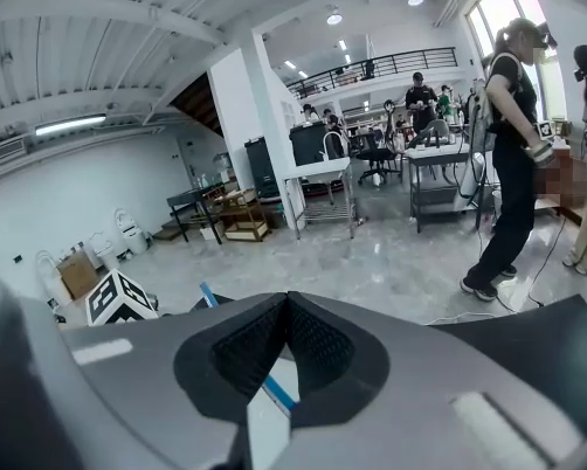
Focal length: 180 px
Give the depth of pixel (381, 156) relative to the camera.
1. 3.17 m
2. 2.20 m
3. 4.56 m
2.
Say the depth of pixel (384, 219).
1. 1.02 m
2. 2.03 m
2.
How far would I have to move to get from pixel (384, 219) to pixel (159, 235) in a straight line?
1. 4.42 m
2. 2.86 m
1.
Between pixel (149, 247) and pixel (381, 156), how far is it?
1. 6.99 m
2. 4.73 m
3. 2.16 m
4. 3.20 m
2.
